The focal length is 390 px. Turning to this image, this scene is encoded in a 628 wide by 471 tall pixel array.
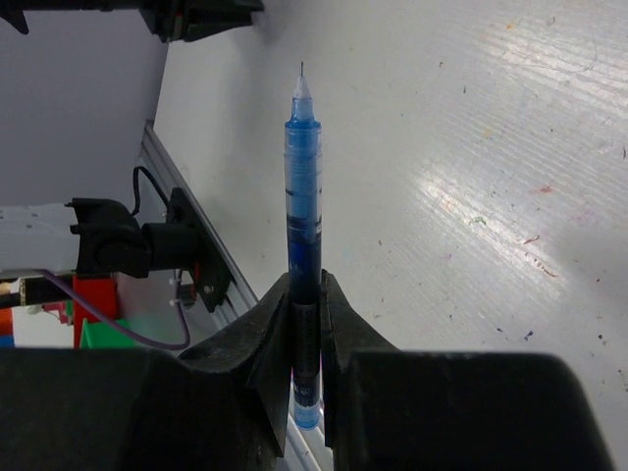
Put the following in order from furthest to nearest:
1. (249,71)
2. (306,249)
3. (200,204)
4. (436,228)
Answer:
(200,204)
(249,71)
(436,228)
(306,249)

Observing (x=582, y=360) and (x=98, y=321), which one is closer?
(x=582, y=360)

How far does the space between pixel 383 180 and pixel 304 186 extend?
0.629 ft

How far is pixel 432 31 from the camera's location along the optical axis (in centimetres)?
24.9

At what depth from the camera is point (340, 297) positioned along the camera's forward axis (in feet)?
0.381

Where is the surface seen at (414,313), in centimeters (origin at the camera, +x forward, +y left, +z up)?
(26.5, -6.4, -5.5)

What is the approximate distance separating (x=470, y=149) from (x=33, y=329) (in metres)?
1.626

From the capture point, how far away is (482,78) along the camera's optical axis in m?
0.224

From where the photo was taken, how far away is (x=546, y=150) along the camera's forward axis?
199 millimetres

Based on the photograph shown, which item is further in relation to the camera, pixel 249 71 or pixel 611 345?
pixel 249 71

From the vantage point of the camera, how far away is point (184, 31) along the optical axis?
13.97 inches

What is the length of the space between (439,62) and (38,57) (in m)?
0.591

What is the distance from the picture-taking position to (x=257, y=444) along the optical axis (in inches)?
2.82

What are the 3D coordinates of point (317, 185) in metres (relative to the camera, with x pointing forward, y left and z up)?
(0.102, 0.001, 0.013)

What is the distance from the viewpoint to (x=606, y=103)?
179 mm

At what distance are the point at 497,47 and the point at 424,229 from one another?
11.5cm

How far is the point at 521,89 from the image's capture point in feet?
0.681
